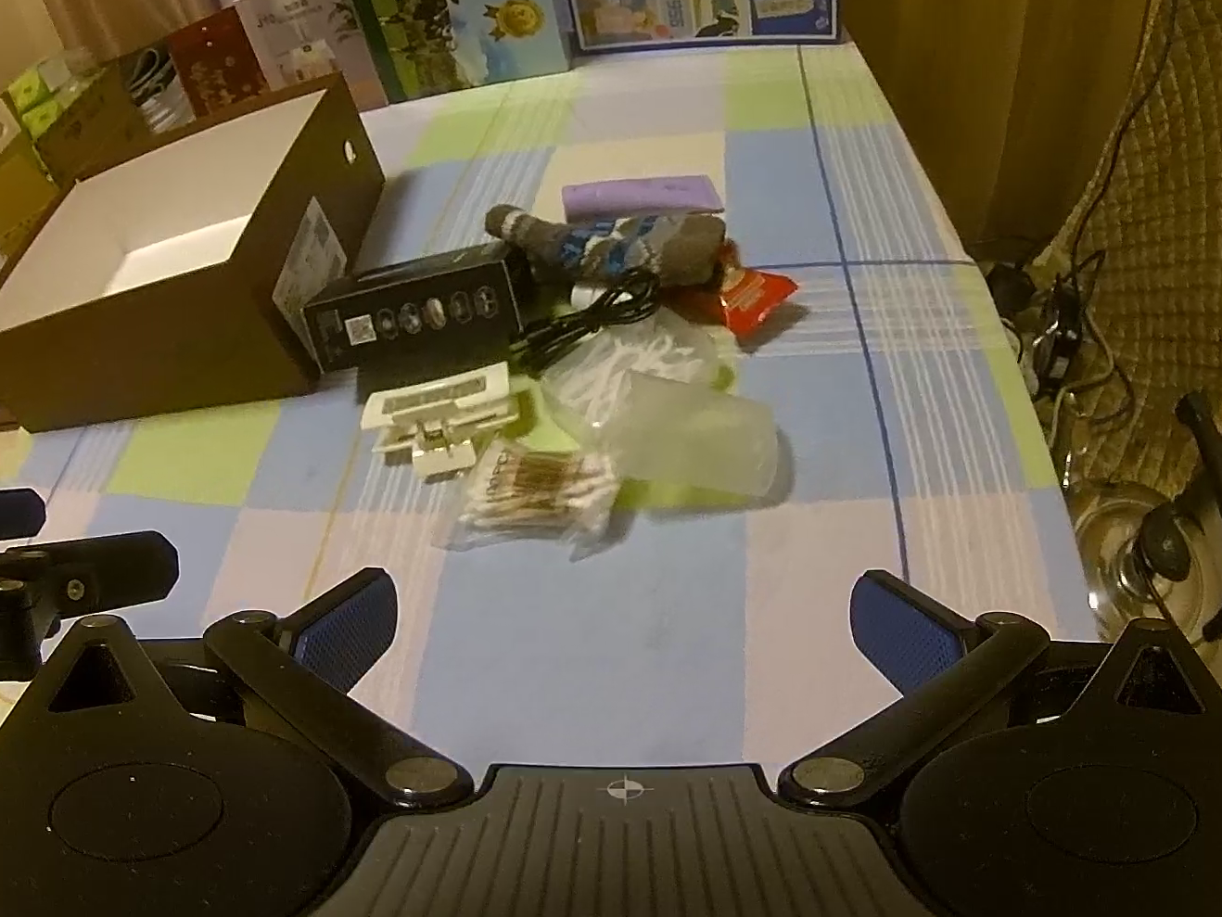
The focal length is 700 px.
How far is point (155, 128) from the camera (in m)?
1.264
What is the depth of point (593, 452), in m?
0.339
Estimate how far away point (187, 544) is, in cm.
35.9
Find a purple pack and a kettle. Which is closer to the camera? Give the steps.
Purple pack: pixel (641, 197), depth ≈ 47.0 cm
Kettle: pixel (1164, 556), depth ≈ 36.4 cm
Compare the depths: 36.4 < 47.0
Closer to the camera: kettle
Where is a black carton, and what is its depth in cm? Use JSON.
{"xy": [418, 315], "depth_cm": 37.6}
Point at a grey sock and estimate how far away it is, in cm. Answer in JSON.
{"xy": [617, 246], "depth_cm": 39.1}
